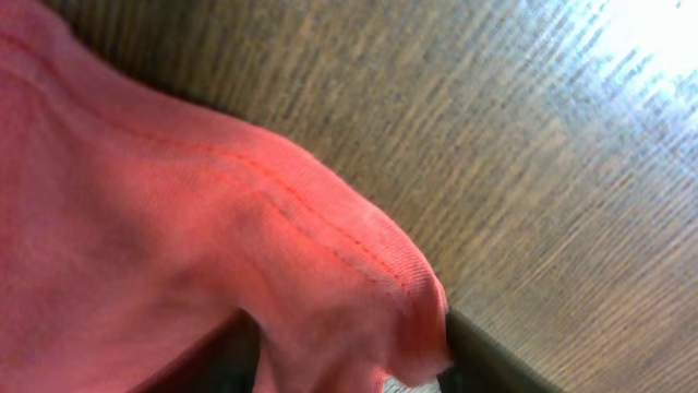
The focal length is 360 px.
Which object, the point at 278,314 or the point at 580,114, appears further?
the point at 278,314

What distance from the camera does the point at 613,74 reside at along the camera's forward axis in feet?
0.213

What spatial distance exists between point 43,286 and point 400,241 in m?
0.097

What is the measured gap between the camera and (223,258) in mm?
88

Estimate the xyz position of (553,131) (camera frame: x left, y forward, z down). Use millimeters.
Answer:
(-42, 70, -13)

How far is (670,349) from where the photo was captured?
0.099m

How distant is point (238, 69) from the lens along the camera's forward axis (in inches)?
2.63

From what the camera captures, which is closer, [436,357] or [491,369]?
[491,369]

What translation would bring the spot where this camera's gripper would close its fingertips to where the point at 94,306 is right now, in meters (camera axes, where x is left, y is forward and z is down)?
(0.070, 0.002, -0.004)

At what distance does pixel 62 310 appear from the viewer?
9.9 centimetres

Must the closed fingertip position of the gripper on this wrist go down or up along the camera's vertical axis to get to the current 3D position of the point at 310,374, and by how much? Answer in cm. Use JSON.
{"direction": "down", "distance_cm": 1.8}

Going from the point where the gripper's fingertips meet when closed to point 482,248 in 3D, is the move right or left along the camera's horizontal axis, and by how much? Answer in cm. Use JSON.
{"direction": "right", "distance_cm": 3.3}

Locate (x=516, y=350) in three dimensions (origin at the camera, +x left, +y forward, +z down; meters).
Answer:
(-0.049, 0.101, 0.045)

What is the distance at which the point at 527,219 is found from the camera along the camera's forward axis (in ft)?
0.263

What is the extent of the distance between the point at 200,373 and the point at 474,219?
6.3 cm

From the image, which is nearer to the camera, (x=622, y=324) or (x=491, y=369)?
(x=491, y=369)

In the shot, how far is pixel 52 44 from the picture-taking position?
0.068 m

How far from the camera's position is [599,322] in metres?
0.095

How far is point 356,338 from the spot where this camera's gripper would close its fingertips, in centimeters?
0.6

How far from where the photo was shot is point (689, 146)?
0.071 metres

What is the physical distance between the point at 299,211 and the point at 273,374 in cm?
5.7

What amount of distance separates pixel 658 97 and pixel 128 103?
0.105m

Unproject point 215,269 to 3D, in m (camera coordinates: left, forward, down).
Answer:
(0.033, 0.089, 0.019)

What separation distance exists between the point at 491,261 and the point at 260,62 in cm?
6.9

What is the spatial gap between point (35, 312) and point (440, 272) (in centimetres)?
11.4
